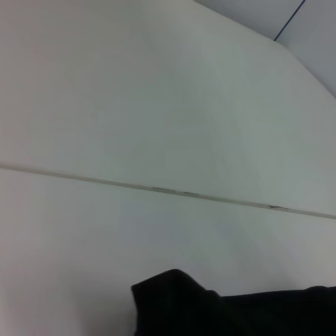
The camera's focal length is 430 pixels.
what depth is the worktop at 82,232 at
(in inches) 10.2 inches
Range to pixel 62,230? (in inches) 9.9 inches
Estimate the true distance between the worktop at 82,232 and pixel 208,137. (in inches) 8.6 inches
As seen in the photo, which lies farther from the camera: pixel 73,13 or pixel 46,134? pixel 73,13
